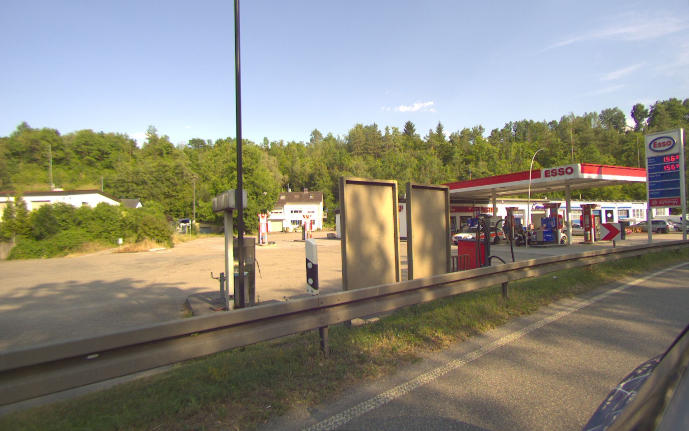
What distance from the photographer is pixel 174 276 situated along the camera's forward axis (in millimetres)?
13859

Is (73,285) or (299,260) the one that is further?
(299,260)

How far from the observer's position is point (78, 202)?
161 ft

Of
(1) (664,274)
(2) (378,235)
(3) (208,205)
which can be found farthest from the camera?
(3) (208,205)

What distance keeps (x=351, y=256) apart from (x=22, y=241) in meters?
44.5

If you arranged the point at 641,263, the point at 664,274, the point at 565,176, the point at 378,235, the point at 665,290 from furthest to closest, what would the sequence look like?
the point at 565,176 → the point at 641,263 → the point at 664,274 → the point at 665,290 → the point at 378,235

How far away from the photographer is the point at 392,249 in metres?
5.91

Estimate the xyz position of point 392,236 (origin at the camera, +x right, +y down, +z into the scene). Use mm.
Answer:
(870, 401, 5928)

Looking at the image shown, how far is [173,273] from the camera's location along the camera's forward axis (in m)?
14.4

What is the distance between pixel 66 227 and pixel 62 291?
3526 cm

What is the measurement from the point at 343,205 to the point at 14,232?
45726mm

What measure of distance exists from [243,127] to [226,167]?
215 ft

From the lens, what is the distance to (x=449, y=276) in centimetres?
1225

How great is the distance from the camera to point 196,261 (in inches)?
745

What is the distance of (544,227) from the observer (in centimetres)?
2637

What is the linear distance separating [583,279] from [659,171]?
20391 mm

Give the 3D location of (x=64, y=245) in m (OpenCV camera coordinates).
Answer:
(-27.47, 3.29, 35.51)

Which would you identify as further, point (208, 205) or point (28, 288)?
point (208, 205)

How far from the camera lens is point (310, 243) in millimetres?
3622

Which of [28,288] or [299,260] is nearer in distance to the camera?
[28,288]

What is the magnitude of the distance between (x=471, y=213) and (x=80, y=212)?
145 ft

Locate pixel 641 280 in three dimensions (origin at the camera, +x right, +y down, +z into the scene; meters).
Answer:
(6.83, 1.51, 8.07)

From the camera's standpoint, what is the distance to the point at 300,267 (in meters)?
15.9
